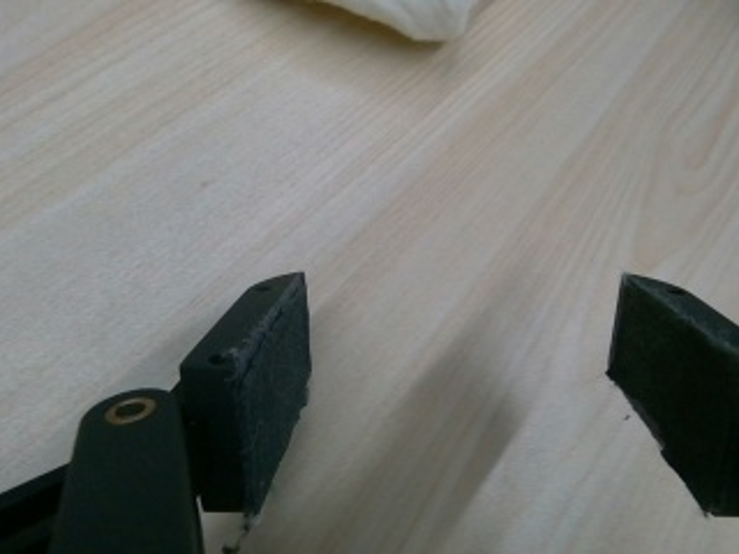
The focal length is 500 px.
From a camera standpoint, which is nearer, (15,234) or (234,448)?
(234,448)

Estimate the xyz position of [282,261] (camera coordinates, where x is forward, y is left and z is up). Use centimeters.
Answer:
(12.1, 2.0, 0.4)

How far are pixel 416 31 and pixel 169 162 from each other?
7.5cm

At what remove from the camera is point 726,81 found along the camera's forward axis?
18.9 centimetres

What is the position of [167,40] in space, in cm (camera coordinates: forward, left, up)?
(13.6, 5.2, 6.2)

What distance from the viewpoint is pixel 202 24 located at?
0.14 m

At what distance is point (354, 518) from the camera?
0.10 m

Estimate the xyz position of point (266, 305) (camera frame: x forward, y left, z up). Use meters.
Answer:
(0.080, 0.016, -0.005)

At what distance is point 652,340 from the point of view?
0.08 m

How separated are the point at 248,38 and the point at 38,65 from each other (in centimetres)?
5.0

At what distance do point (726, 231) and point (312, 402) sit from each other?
147 mm

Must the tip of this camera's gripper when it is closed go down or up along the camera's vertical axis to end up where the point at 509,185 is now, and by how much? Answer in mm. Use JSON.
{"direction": "up", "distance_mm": 34}

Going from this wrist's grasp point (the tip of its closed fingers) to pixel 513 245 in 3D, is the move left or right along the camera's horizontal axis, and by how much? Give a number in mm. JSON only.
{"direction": "right", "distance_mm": 19}

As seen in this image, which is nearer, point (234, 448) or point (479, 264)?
point (234, 448)

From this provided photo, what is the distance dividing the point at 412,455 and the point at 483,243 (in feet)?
0.19

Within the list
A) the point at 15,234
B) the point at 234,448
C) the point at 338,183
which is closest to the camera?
the point at 234,448

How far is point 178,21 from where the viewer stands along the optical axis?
0.14m

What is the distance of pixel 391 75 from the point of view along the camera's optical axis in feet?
0.49

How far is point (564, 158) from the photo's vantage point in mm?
153

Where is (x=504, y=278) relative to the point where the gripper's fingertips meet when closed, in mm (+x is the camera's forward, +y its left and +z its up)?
(20, -16, 7)

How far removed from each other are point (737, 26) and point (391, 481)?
9.60 inches

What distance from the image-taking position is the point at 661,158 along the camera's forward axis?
164mm

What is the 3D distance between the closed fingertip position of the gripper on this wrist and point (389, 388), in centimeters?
2.4

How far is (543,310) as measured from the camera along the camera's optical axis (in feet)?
0.43

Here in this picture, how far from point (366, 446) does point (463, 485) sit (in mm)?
24

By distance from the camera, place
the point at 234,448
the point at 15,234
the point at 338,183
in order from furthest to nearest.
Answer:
1. the point at 338,183
2. the point at 15,234
3. the point at 234,448

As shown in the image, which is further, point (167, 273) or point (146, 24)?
point (146, 24)
